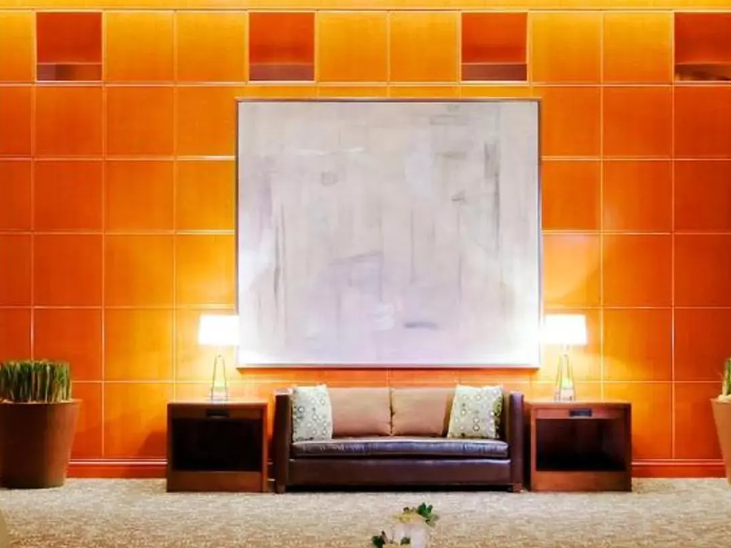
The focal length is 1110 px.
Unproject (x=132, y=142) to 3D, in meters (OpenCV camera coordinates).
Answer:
(-1.84, -1.04, 8.56)

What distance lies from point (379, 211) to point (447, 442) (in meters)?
1.86

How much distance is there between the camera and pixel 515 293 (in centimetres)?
890

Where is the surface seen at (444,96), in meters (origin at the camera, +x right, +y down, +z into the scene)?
(0.58, -1.39, 8.90)

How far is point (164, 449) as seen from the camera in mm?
8568

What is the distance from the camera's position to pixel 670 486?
28.5ft

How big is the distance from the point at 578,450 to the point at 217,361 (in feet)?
9.72

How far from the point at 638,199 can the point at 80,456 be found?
4.82 m

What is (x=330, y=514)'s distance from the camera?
24.1ft

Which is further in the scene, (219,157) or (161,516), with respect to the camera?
(219,157)

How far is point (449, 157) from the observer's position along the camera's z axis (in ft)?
29.1

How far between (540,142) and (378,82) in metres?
1.35

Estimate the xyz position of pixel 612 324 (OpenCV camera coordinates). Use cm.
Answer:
(189, 40, 903)

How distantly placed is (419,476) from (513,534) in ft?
4.81

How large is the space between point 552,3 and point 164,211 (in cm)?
345

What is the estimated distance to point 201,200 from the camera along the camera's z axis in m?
8.62

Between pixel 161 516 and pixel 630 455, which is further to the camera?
pixel 630 455

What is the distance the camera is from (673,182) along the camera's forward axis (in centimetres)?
916

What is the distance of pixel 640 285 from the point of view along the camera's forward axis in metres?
9.08

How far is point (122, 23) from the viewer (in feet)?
28.0
